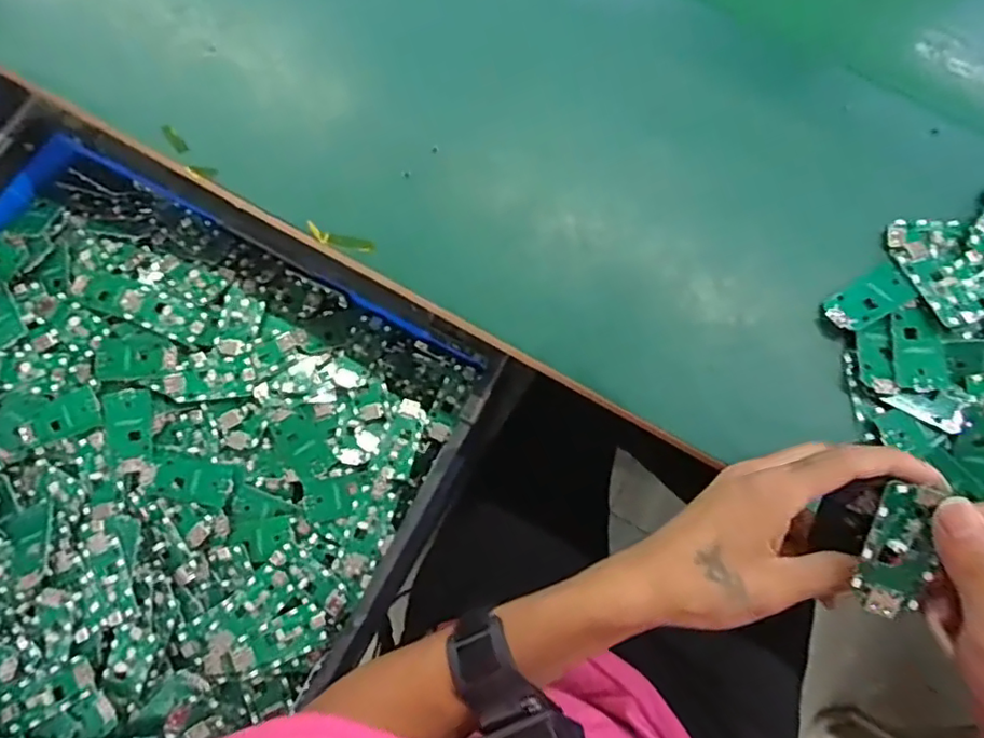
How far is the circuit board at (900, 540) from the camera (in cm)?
30.0
